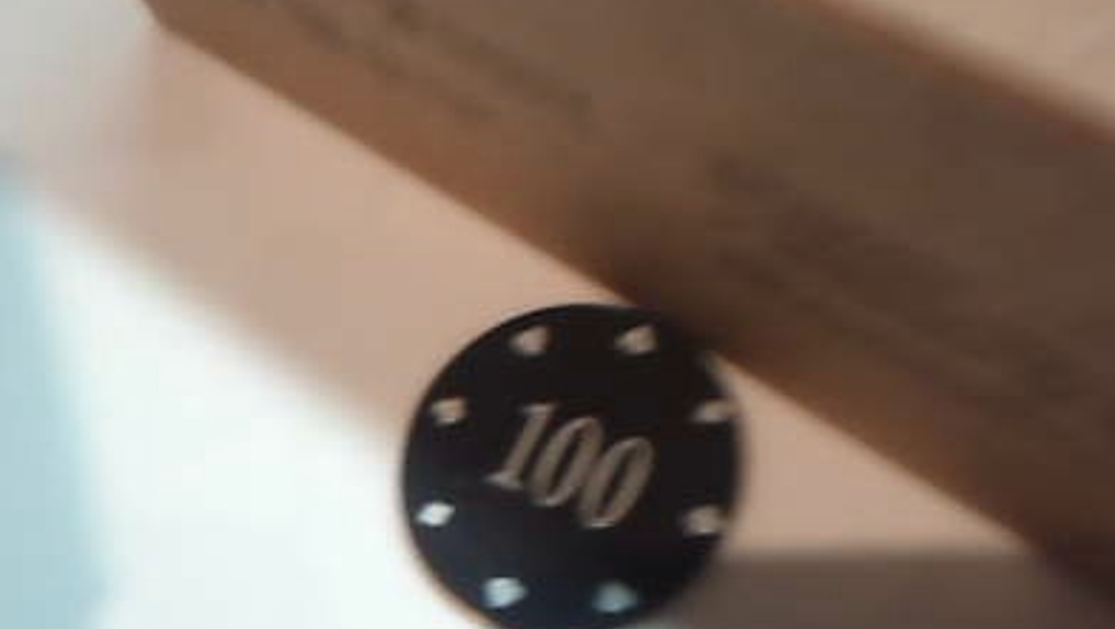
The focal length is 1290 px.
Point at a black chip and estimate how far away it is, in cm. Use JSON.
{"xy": [575, 456], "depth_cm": 14.3}
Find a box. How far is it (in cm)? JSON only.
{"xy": [954, 120], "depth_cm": 8.0}
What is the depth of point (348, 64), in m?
0.143
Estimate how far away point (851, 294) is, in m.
0.108
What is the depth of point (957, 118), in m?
0.080
